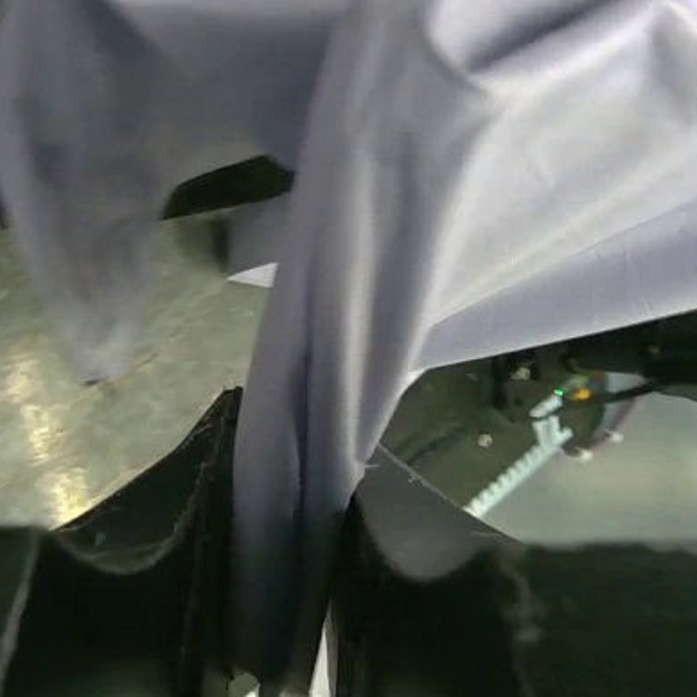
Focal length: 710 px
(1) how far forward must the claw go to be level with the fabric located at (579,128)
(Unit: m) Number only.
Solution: 0.012
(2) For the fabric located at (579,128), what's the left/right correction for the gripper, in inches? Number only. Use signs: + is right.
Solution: +1.9
